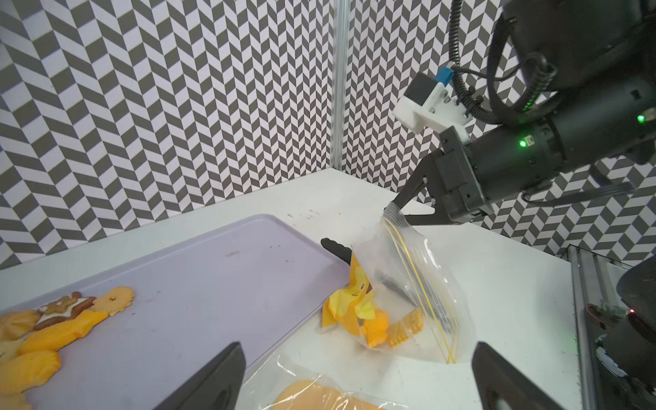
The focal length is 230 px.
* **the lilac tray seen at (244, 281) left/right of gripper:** left
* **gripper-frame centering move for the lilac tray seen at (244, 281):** left: 154 mm; down: 153 mm
